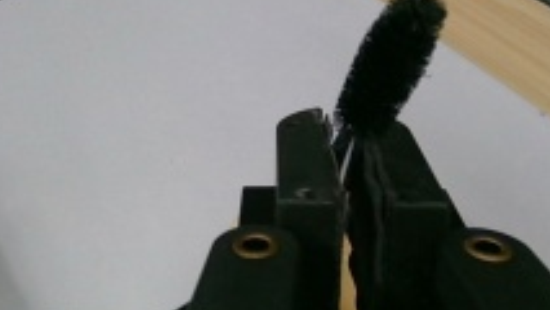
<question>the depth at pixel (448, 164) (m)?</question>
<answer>0.350 m</answer>
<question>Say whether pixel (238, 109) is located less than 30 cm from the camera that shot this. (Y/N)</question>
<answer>N</answer>
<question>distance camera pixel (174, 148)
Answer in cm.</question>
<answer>39.1 cm</answer>
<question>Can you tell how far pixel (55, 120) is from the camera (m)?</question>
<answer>0.423 m</answer>
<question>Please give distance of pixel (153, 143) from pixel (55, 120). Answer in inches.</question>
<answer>3.4 in</answer>
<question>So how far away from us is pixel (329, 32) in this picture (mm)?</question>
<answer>420 mm</answer>
